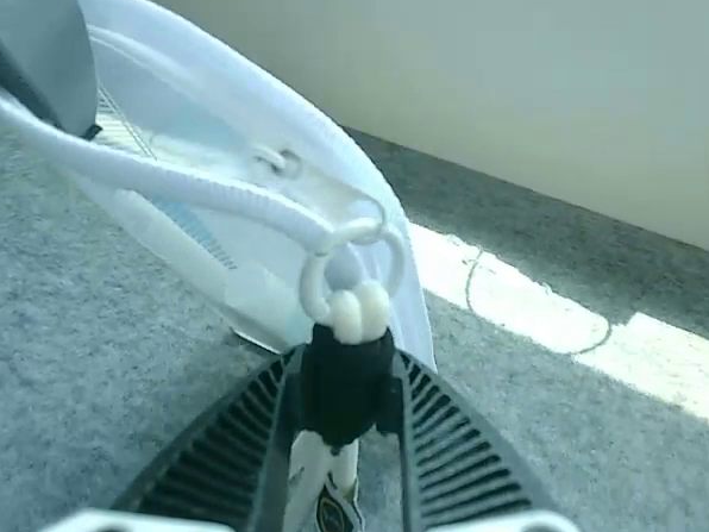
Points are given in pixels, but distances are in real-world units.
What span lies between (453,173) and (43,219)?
32.2cm

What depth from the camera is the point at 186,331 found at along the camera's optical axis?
0.31 m

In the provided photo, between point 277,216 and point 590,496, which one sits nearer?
point 277,216

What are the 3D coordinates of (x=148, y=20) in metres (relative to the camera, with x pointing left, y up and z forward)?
(0.047, 0.056, 0.125)

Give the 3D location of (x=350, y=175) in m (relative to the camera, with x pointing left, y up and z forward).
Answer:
(0.001, 0.021, 0.124)

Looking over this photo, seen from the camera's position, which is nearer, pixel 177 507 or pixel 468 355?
pixel 177 507

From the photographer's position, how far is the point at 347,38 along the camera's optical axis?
482 millimetres

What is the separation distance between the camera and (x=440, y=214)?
0.42m

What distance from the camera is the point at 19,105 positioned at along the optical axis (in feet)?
0.40

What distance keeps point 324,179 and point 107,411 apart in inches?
8.02

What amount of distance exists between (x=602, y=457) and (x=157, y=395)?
0.23 meters

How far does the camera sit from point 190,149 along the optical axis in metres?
0.14

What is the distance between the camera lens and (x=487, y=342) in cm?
32.0

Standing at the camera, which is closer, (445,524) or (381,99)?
(445,524)

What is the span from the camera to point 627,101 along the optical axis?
1.261 ft

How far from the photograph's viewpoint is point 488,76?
1.412 ft

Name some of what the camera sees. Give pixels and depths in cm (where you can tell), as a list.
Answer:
- grey table [76,368]: 28.8 cm
- white mesh pouch [219,152]

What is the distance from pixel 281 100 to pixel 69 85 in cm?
5.1
